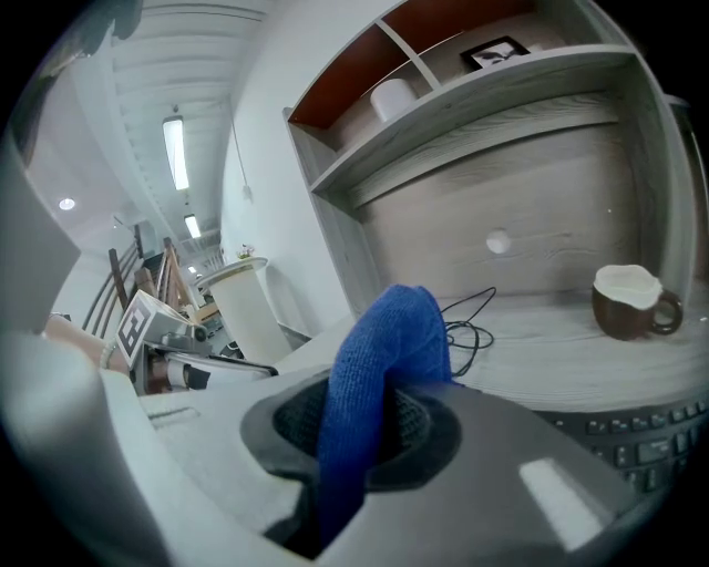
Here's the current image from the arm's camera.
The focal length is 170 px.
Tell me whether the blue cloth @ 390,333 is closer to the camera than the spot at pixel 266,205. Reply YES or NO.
YES
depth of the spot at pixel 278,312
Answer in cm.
Approximately 164.8 cm.
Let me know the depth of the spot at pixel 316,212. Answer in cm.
The camera is 35.6 cm from the spot at pixel 316,212.
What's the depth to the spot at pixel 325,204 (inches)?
Its depth is about 14.6 in.
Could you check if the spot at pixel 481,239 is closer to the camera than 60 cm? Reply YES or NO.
YES
